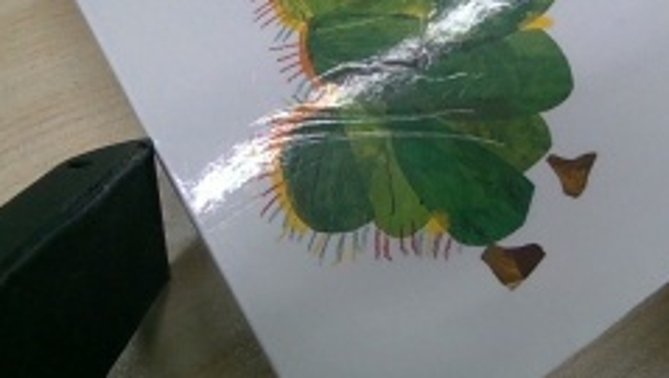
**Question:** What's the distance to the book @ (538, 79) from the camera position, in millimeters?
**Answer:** about 78 mm

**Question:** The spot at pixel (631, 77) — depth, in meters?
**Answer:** about 0.076 m

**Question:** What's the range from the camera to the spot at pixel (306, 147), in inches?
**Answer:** about 3.3 in

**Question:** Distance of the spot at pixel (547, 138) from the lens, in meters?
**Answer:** about 0.076 m

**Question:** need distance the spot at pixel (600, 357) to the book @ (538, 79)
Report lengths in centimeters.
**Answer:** about 4.4 cm

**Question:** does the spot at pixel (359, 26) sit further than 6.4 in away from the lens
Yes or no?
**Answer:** no

